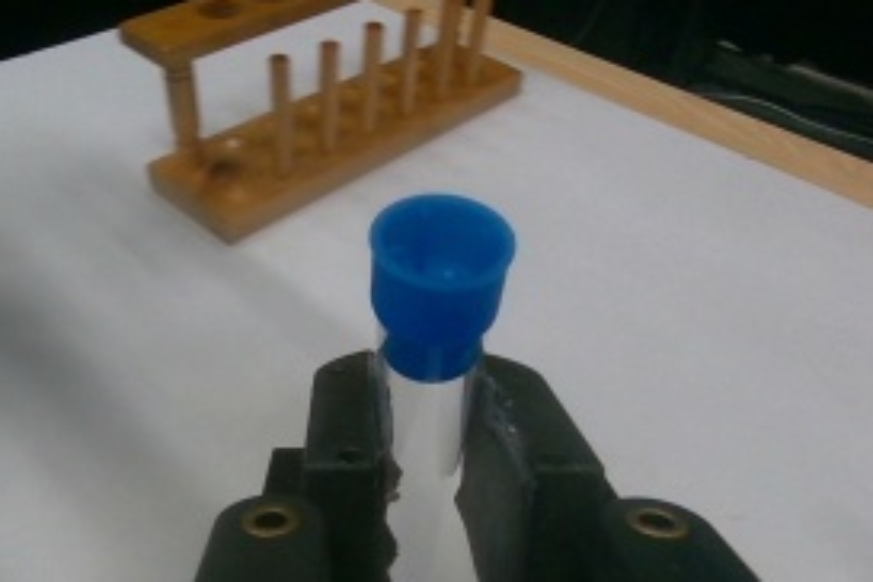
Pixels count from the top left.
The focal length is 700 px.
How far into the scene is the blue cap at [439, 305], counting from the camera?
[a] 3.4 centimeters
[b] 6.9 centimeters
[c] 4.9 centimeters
[b] 6.9 centimeters
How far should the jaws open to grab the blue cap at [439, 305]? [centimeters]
1.3 centimeters.
